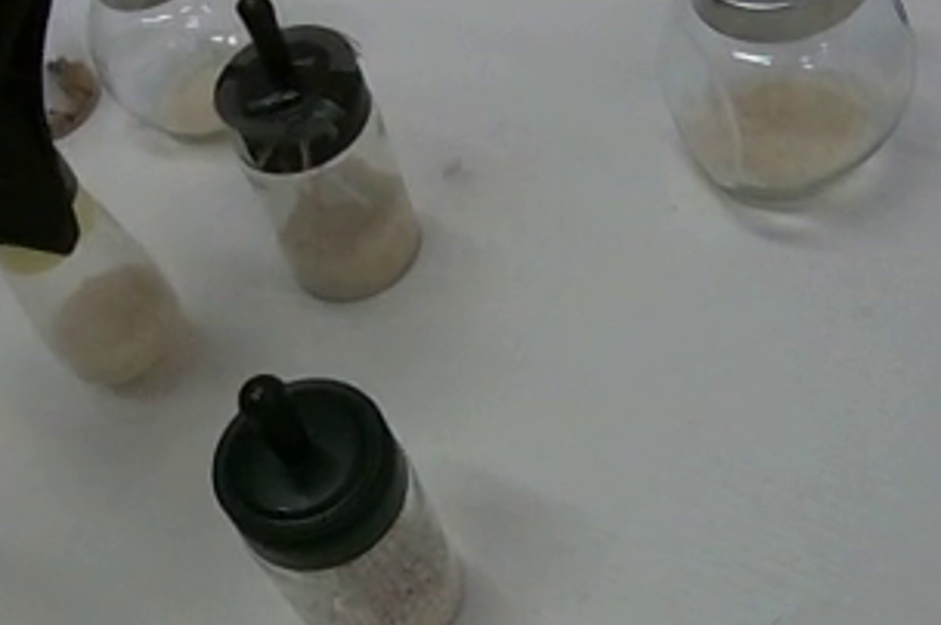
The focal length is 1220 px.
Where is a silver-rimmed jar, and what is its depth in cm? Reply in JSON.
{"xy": [784, 57], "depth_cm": 45.9}
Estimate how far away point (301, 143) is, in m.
0.484
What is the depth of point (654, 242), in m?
0.535
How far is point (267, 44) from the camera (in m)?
0.473
